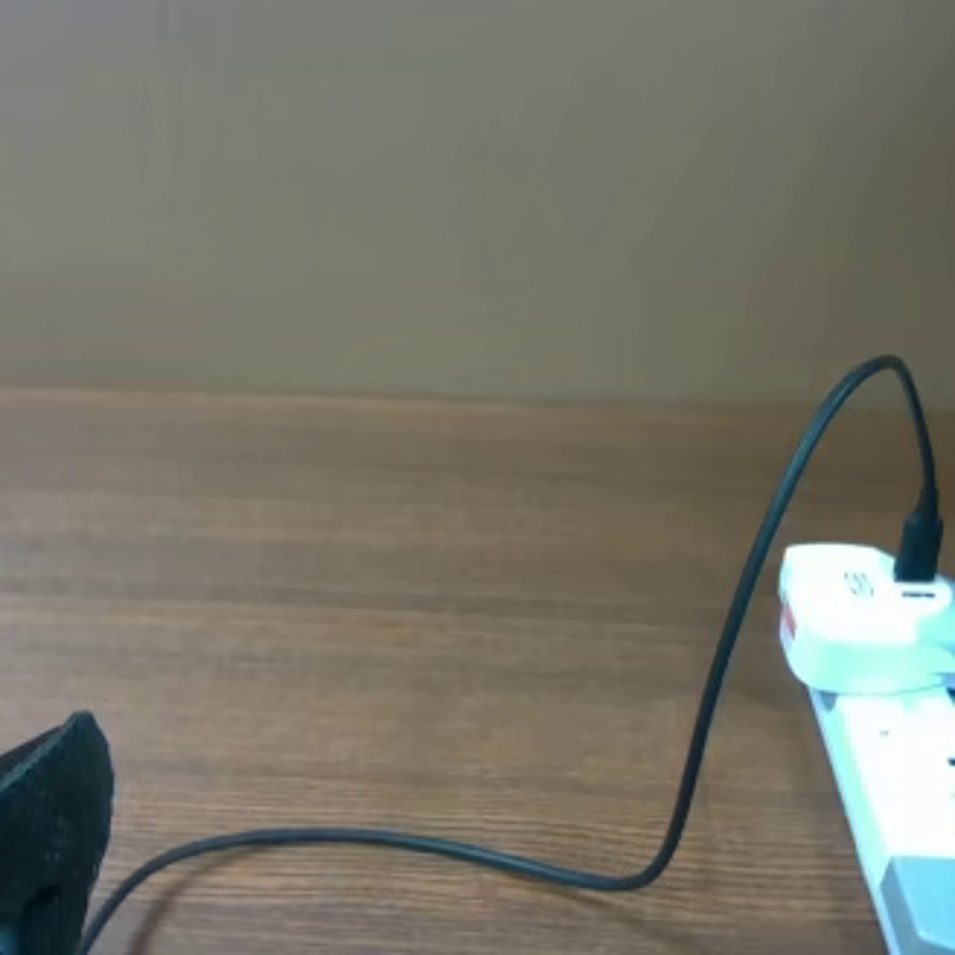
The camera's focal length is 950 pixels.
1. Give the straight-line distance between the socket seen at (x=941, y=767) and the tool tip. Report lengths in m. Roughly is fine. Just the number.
0.27
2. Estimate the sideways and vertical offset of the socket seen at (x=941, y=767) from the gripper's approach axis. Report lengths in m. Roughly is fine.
right by 0.13 and down by 0.16
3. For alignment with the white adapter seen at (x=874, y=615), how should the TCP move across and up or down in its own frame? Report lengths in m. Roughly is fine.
right by 0.11 and down by 0.13
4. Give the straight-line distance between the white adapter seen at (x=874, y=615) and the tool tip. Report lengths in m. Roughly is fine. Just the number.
0.27
